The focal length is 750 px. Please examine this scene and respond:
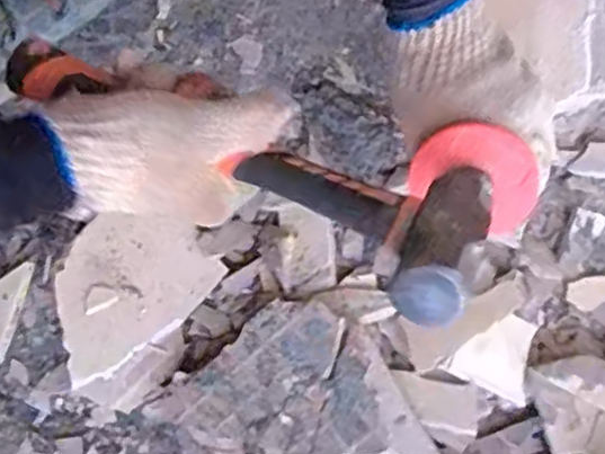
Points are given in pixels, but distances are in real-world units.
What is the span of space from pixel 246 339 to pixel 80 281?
12.6cm

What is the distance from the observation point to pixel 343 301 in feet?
1.80

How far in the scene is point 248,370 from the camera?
53.1 centimetres

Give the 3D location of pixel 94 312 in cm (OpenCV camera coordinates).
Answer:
(-14.9, 6.1, 53.7)

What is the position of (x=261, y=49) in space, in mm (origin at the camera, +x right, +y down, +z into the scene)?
(-32, -141, 592)

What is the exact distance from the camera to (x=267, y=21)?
1.959 feet

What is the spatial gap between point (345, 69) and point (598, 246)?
9.33 inches

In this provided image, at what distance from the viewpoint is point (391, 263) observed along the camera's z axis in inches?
21.71

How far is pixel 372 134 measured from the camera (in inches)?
22.67

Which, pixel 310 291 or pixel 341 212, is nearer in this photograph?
pixel 341 212

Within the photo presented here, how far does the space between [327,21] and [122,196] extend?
0.29 metres

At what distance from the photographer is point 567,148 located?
59.5 centimetres

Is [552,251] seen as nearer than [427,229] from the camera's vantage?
No

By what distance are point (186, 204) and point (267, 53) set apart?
0.23 metres

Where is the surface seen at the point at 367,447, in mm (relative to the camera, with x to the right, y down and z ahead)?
(45, 153, 527)

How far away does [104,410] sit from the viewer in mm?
538

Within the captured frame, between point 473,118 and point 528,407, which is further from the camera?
point 528,407

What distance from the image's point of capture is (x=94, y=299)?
538 mm

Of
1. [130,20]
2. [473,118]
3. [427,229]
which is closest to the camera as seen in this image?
[427,229]

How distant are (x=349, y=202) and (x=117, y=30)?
29.5 centimetres

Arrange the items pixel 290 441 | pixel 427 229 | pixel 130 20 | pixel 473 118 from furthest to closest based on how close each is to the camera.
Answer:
pixel 130 20 → pixel 290 441 → pixel 473 118 → pixel 427 229

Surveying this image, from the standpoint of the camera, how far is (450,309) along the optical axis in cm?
36.2

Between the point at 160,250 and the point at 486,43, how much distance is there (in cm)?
26.4
